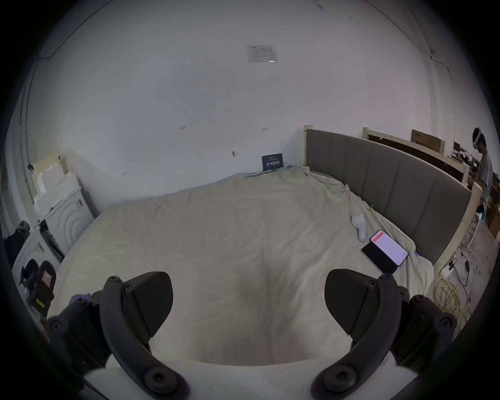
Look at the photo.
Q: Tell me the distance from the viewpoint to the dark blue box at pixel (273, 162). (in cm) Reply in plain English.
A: Along the camera's viewing axis, the dark blue box at pixel (273, 162) is 121.4 cm out.
